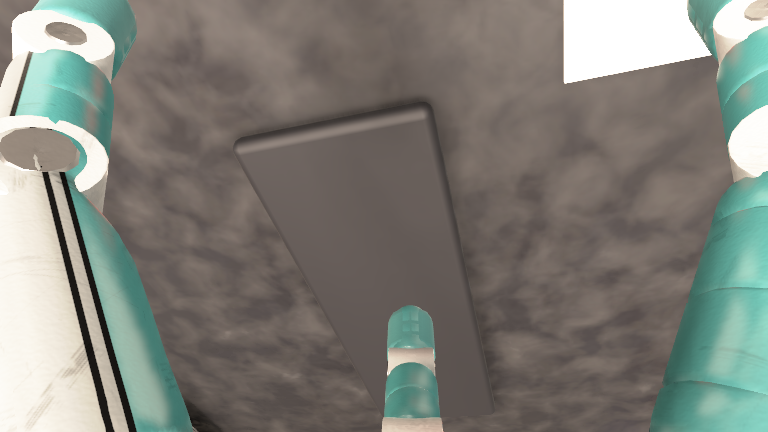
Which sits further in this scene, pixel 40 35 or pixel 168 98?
pixel 168 98

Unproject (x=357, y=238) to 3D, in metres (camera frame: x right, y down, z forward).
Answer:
(-0.022, 0.019, 0.389)

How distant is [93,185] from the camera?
0.07m

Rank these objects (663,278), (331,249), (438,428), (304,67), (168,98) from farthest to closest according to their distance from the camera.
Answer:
(663,278) > (331,249) > (168,98) > (304,67) > (438,428)

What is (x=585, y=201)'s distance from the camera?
37.0 cm

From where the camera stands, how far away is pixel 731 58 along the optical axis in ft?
0.27

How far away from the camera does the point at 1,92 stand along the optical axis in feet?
0.25

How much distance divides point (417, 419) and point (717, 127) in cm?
30.9

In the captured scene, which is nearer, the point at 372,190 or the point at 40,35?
the point at 40,35

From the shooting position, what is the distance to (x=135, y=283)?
65 millimetres

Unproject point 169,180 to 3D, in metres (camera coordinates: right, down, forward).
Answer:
(-0.176, -0.029, 0.382)

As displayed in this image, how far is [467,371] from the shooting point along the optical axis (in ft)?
1.71

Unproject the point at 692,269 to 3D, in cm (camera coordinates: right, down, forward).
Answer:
(27.5, 4.8, 41.5)

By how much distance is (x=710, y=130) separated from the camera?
12.66 inches

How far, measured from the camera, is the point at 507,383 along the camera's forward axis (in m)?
0.57

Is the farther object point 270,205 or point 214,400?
point 214,400

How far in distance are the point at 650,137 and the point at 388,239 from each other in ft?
0.68

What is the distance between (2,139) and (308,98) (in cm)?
26.8

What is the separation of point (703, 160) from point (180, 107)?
0.38 meters

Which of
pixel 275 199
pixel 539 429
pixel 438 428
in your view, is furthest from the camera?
pixel 539 429

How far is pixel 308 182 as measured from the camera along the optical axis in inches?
13.83

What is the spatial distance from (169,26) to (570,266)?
0.37 metres

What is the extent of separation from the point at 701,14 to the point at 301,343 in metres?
0.51
